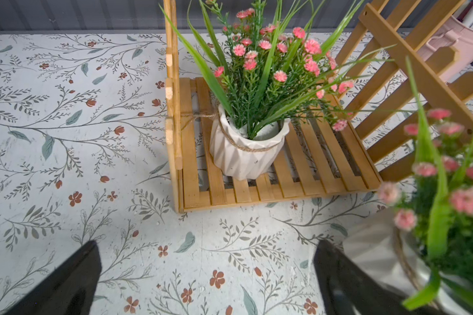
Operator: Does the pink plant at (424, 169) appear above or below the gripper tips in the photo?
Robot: above
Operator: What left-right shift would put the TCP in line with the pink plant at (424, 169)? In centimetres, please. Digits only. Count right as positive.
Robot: +16.2
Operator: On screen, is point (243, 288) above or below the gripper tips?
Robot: below
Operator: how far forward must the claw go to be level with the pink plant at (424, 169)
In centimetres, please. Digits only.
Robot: 6.8
